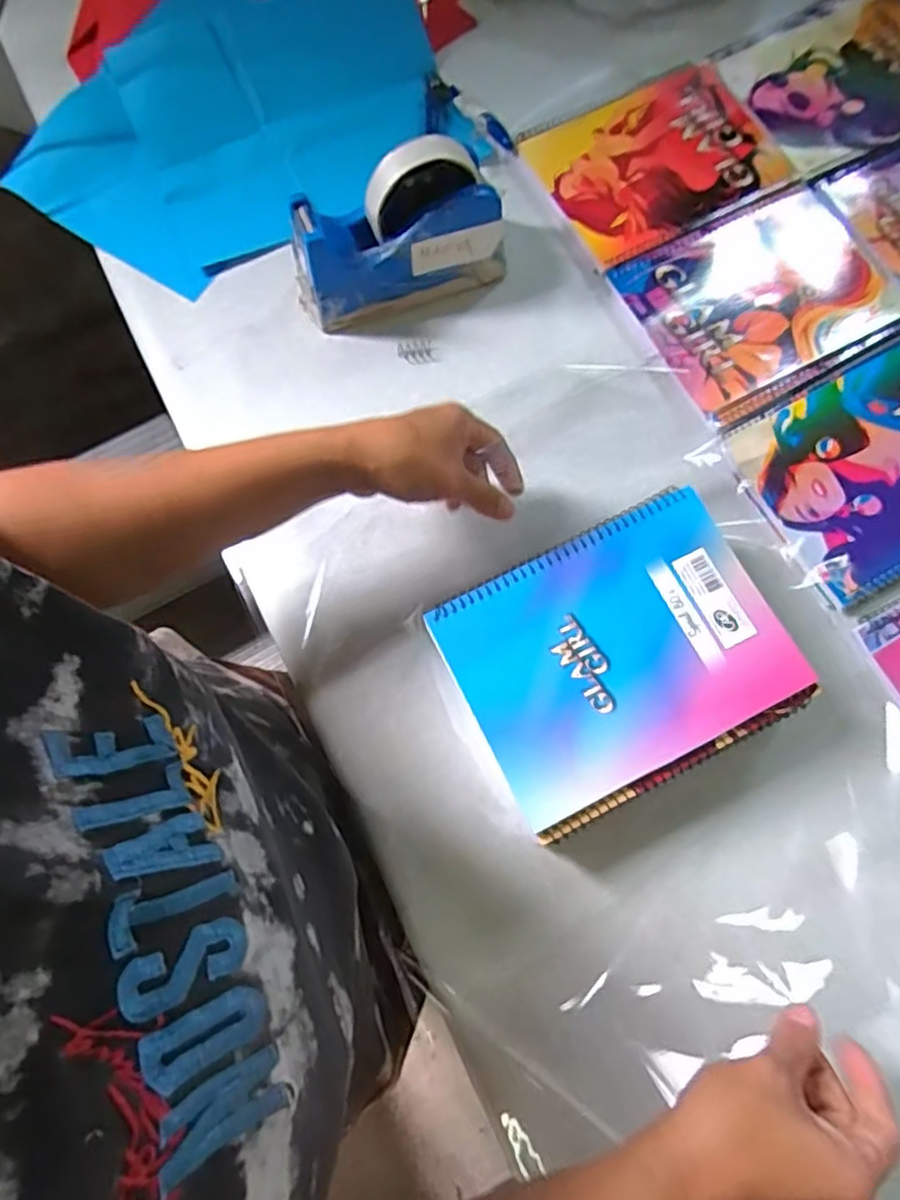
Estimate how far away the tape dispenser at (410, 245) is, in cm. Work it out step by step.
Opposite edges: (295, 263), (501, 199)
Actual size ~ 16.2 cm
Size in pixels = sqrt((501 - 295)**2 + (263 - 199)**2) = 216 px
Focal length ~ 670 px
Depth = focal length * actual size / size in pixels = 670 * 16.2 / 216 = 50.2 cm
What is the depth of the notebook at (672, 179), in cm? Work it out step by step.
Opposite edges: (560, 208), (751, 114)
Actual size ~ 18.3 cm
Size in pixels = sqrt((751 - 560)**2 + (208 - 114)**2) = 213 px
Depth = focal length * actual size / size in pixels = 670 * 18.3 / 213 = 57.6 cm
